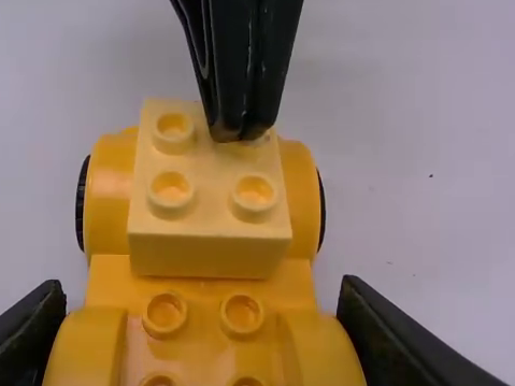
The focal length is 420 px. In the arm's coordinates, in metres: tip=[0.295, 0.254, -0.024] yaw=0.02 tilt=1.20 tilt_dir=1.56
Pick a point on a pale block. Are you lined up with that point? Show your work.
Pale block: pixel (209, 247)
Going straight down, the gripper lands at: (203, 302)
Gap right in the picture ≈ 0.000 m
Gap up in the picture ≈ 0.005 m
Picture right, in the arm's axes = (cos(yaw), sin(yaw)) = (cos(0.02), sin(0.02)) = (1.000, 0.020)
Picture up, in the arm's axes = (-sin(yaw), cos(yaw)) = (-0.020, 1.000)
Move = gap right · picture right + gap up · picture up = 0.000 · (1.000, 0.020) + 0.005 · (-0.020, 1.000) = (0.000, 0.005) m
New position = tip + move = (0.295, 0.254) + (0.000, 0.005) = (0.295, 0.259) m
Length of the move = √(0.000² + 0.005²) = 0.005 m
Lined up (within 0.02 m)? 0.005 < 0.02, so yes
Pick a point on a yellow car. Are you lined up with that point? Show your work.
Yellow car: pixel (204, 348)
Going straight down, the gripper lands at: (203, 302)
Gap right in the picture ≈ 0.000 m
Gap up in the picture ≈ -0.011 m
Picture right, in the arm's axes = (cos(yaw), sin(yaw)) = (cos(0.02), sin(0.02)) = (1.000, 0.020)
Picture up, in the arm's axes = (-sin(yaw), cos(yaw)) = (-0.020, 1.000)
Move = gap right · picture right + gap up · picture up = 0.000 · (1.000, 0.020) + (-0.011) · (-0.020, 1.000) = (0.000, -0.011) m
New position = tip + move = (0.295, 0.254) + (0.000, -0.011) = (0.295, 0.243) m
Length of the move = √(0.000² + (-0.011)²) = 0.011 m
Lined up (within 0.02 m)? 0.011 < 0.02, so yes
